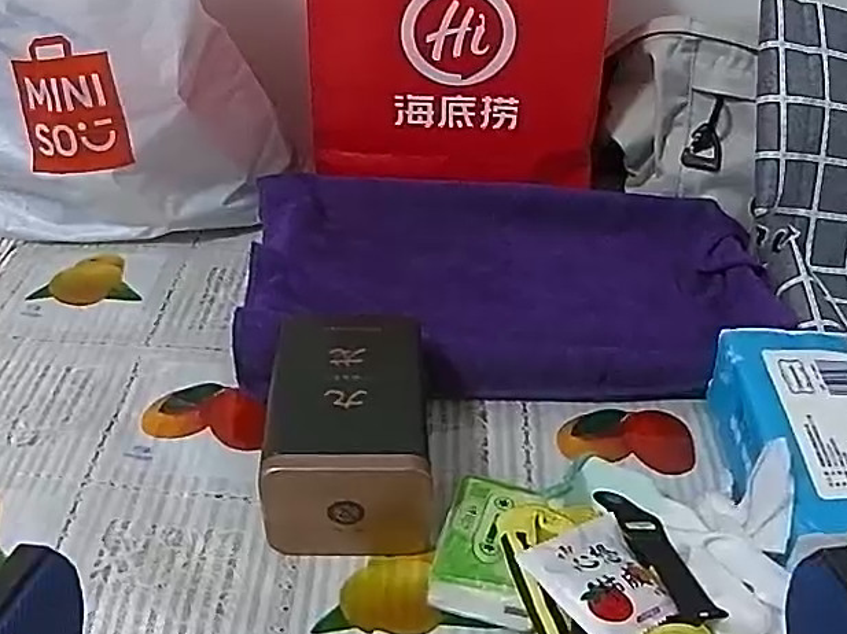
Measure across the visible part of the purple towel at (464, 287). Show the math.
Real span ≈ 35.7 cm
Edge pixels: (248, 283), (773, 294)
Span in the image = sqrt((773 - 248)^2 + (294 - 283)^2) = 525 px
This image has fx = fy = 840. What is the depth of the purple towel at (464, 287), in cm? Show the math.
Depth = focal length * real span / span in the image = 840 * 35.7 / 525 = 57.1 cm
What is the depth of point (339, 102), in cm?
63.6
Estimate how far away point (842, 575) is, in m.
0.095
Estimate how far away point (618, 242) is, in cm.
65.0
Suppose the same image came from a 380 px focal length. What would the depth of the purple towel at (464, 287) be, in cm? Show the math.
Depth = focal length * real span / span in the image = 380 * 35.7 / 525 = 25.8 cm
